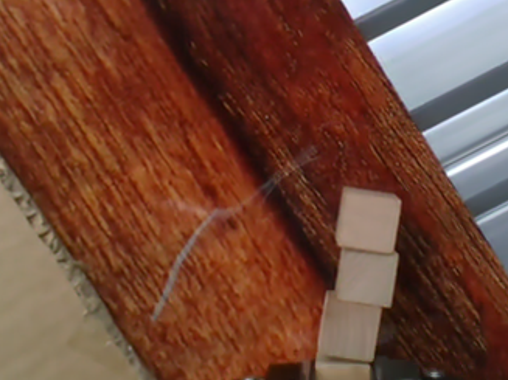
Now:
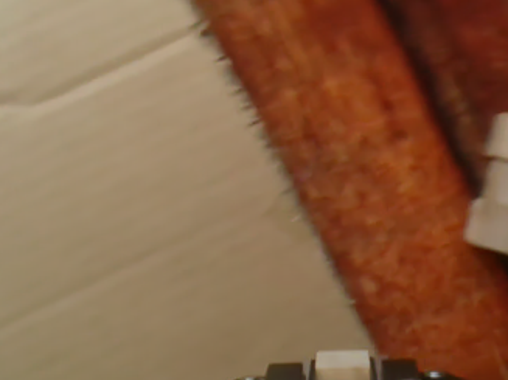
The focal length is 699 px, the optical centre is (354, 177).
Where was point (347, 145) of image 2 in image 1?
[164, 244]
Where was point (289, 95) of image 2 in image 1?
[86, 193]
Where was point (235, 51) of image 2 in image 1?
[15, 148]
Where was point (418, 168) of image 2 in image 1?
[255, 261]
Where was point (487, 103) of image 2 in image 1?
[329, 176]
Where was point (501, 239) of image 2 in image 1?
[352, 343]
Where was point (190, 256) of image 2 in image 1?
out of view
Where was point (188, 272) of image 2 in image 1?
out of view
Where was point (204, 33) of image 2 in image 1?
out of view
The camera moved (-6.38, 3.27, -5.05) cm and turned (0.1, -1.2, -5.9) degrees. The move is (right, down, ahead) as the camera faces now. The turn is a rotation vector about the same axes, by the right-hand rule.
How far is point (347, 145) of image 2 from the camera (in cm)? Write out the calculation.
In image 1: (164, 244)
Lens distortion: small
Corrected for the turn = (164, 244) rotated by (-0.1, 1.2, 5.9) degrees = (174, 226)
Disparity in x = 174 - 347 = -173 px
Pixels from centre = 174 - 354 = -180 px
Depth = (focal length * move right - pixels from centre * move ahead) / disparity = (699 * (-6.38) - (-180) * (-5.05)) / (-173) = (-4459.62 - 909) / (-173) = -5368.62 / (-173) = 31.0 cm
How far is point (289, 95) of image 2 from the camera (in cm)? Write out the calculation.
In image 1: (86, 193)
Lens distortion: small
Corrected for the turn = (86, 193) rotated by (-0.1, 1.2, 5.9) degrees = (102, 167)
Disparity in x = 102 - 289 = -187 px
Pixels from centre = 102 - 354 = -252 px
Depth = (focal length * move right - pixels from centre * move ahead) / disparity = (699 * (-6.38) - (-252) * (-5.05)) / (-187) = (-4459.62 - 1272.6) / (-187) = -5732.22 / (-187) = 30.7 cm
